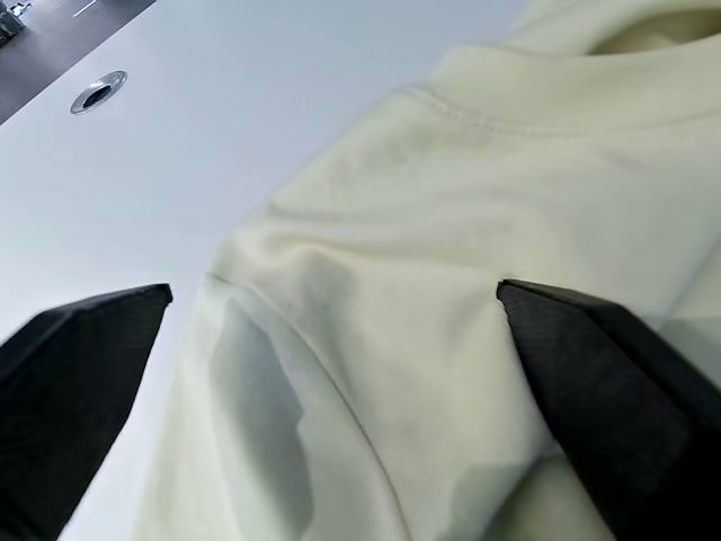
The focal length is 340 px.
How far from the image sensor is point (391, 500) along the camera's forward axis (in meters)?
0.076

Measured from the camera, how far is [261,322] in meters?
0.107

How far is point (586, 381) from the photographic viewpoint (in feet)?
0.207

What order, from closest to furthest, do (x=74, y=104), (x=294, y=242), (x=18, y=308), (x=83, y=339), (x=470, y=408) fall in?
(x=83, y=339) < (x=470, y=408) < (x=294, y=242) < (x=18, y=308) < (x=74, y=104)

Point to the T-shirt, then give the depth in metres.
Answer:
(372, 316), 0.102 metres

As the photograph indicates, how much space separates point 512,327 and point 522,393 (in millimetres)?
16

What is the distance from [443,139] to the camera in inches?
5.48

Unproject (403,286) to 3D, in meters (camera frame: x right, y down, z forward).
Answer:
(0.014, 0.000, 0.104)

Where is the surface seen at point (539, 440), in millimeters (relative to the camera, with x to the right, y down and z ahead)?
(39, 33, 73)

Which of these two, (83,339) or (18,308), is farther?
(18,308)

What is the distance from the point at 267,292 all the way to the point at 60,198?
0.752ft

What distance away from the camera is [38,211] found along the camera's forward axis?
9.84 inches

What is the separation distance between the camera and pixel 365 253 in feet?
0.367

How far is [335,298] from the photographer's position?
10.7 cm

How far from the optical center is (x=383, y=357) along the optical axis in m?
0.094

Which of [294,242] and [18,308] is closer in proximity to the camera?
[294,242]

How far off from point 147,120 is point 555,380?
32.7 cm

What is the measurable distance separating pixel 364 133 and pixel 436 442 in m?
0.127
